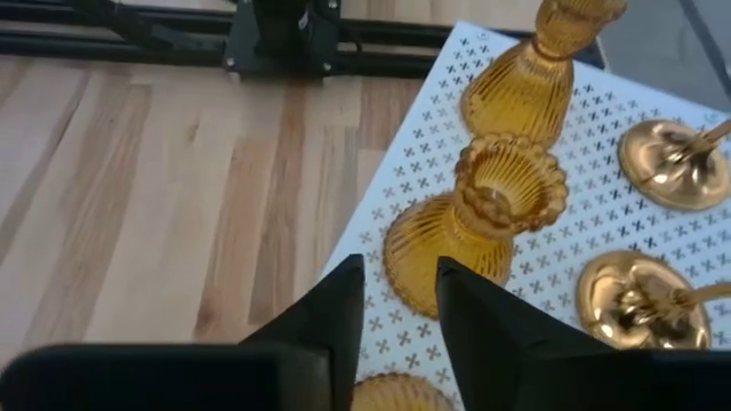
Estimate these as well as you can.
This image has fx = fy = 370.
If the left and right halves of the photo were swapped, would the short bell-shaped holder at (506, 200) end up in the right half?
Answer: No.
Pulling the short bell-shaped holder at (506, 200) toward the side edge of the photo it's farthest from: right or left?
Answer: Left.
